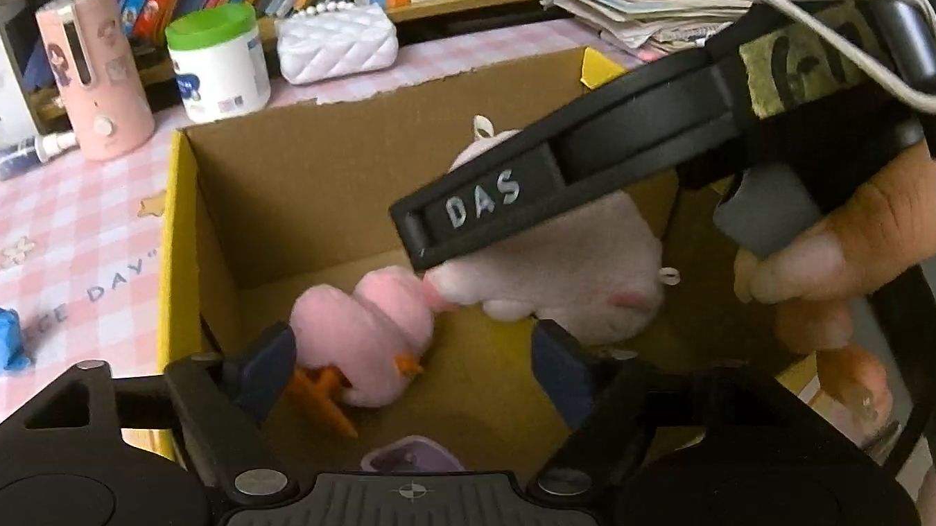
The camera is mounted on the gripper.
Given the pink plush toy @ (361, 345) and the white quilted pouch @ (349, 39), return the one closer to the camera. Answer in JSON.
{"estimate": "pink plush toy"}
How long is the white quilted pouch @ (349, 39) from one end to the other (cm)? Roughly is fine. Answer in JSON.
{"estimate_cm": 13}
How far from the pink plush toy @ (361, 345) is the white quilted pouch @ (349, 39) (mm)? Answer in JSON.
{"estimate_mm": 378}
